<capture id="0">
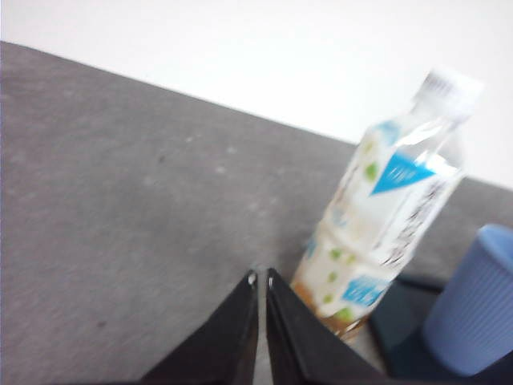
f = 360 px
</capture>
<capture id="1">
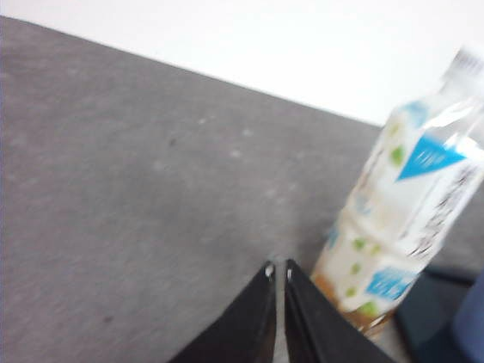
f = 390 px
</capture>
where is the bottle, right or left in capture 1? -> right
